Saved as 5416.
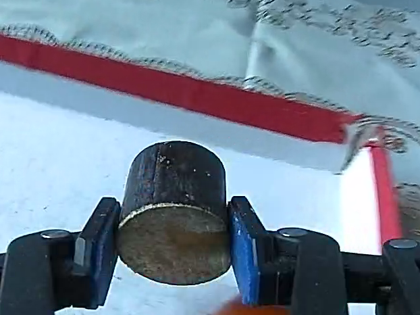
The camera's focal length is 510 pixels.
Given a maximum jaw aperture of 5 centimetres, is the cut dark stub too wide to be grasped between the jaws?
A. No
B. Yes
A.
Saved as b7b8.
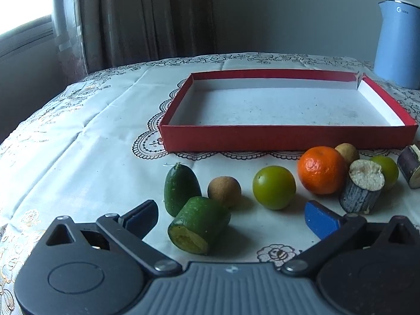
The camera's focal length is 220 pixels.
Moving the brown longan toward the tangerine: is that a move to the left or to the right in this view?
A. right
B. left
A.
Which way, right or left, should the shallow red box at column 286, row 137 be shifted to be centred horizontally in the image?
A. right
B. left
B.
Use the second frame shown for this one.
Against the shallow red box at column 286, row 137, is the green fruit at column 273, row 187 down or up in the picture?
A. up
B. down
B.
